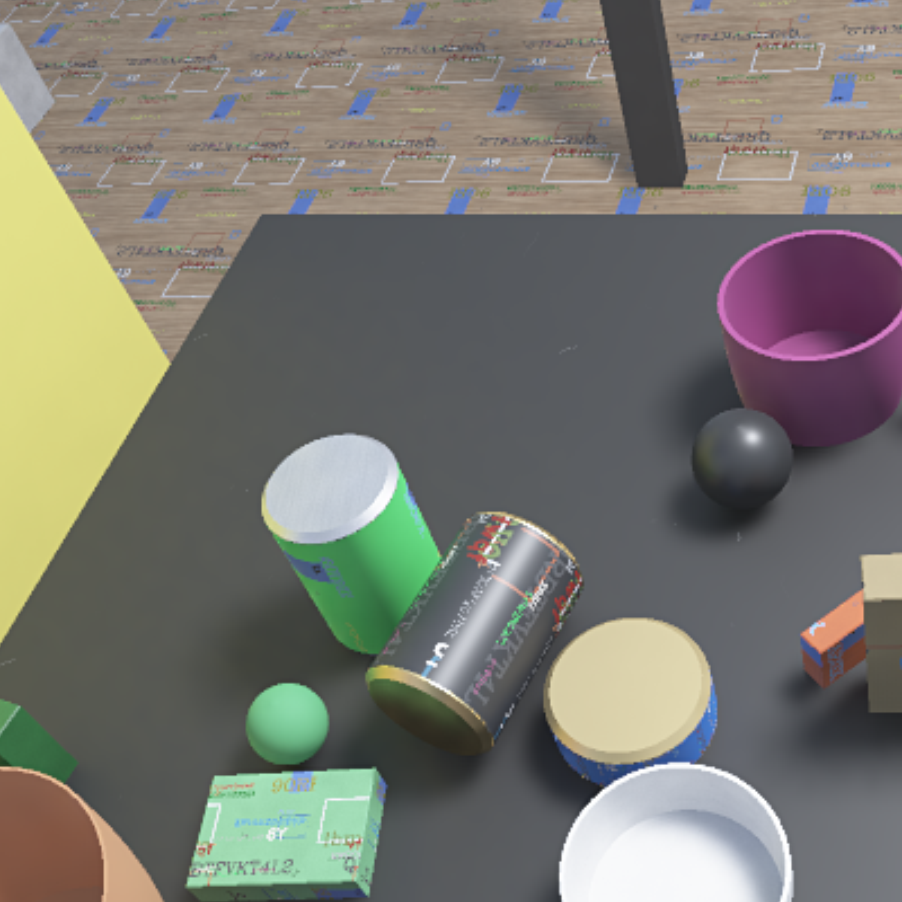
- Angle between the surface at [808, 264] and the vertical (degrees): 2
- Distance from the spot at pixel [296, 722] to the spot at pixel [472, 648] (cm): 10.7
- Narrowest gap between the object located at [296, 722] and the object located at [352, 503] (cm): 3.9
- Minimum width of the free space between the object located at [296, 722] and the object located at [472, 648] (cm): 3.1
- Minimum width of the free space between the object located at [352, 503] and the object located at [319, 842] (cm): 8.0
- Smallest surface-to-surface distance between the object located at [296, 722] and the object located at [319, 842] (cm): 0.6
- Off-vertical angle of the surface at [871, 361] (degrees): 1
